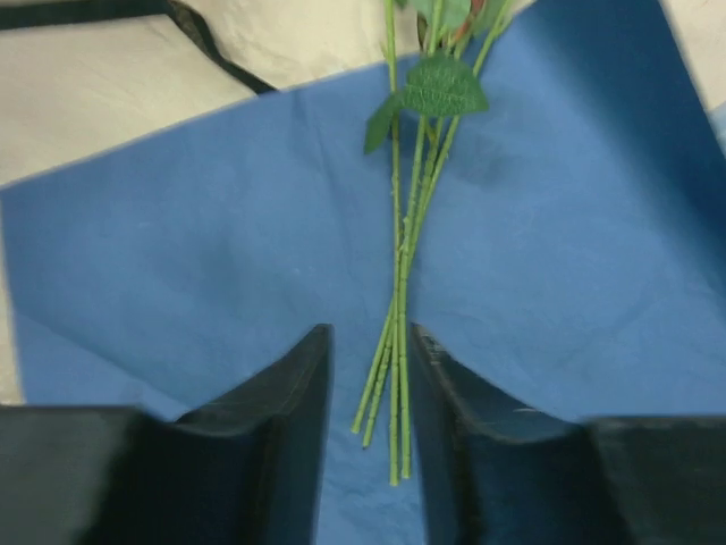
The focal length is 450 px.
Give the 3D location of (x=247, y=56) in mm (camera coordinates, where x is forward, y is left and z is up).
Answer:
(335, 94, 169)

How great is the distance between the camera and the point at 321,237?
327 millimetres

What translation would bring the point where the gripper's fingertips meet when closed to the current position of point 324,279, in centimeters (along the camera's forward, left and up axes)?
(17.8, 3.3, 1.8)

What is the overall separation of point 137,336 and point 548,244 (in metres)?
0.32

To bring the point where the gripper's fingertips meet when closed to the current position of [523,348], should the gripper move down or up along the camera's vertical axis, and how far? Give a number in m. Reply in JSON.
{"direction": "down", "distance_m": 0.030}

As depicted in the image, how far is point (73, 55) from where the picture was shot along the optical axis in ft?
1.15

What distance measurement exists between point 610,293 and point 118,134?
1.268 ft

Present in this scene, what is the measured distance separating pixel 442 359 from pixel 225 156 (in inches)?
11.21

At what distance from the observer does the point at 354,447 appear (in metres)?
0.33

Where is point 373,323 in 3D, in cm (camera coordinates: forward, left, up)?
(32.4, -0.1, -3.1)

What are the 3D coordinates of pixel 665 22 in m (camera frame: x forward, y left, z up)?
(0.214, -0.142, 0.125)

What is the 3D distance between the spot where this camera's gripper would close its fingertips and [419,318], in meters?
0.18

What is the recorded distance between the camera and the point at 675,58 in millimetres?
221

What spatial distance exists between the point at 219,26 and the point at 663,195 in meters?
0.34

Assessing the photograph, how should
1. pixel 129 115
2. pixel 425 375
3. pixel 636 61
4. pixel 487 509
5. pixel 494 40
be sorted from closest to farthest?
pixel 487 509
pixel 425 375
pixel 636 61
pixel 494 40
pixel 129 115

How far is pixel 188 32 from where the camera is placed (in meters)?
0.34

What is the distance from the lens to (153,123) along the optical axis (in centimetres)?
34.3

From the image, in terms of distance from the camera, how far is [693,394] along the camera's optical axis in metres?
0.30

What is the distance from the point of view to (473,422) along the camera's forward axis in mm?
69

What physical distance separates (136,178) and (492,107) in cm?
27.4

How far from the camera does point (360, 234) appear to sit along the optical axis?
1.063 ft

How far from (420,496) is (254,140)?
300mm

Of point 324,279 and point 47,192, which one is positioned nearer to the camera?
point 324,279

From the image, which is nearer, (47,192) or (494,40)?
(494,40)

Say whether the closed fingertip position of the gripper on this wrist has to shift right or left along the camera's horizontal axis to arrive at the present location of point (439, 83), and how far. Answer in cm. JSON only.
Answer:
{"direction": "right", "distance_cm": 3.9}

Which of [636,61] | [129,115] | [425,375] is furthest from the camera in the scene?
[129,115]

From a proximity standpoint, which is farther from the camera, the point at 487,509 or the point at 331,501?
the point at 331,501
